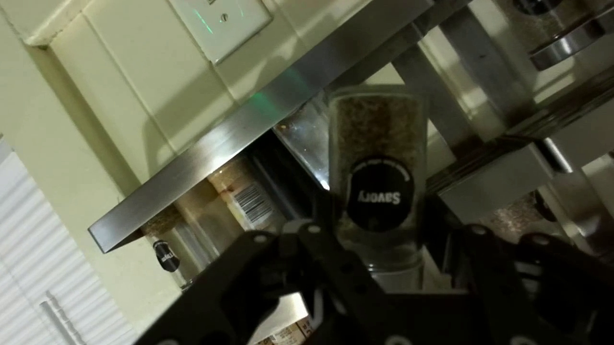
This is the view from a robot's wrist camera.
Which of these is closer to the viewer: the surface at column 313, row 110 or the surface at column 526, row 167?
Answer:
The surface at column 526, row 167
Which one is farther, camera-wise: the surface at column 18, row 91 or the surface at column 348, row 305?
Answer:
The surface at column 18, row 91
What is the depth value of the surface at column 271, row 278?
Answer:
0.116 m
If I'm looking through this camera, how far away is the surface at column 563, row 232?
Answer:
0.263 m
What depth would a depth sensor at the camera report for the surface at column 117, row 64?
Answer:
0.354 m
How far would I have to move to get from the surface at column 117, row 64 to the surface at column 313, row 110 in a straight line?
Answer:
0.228 m
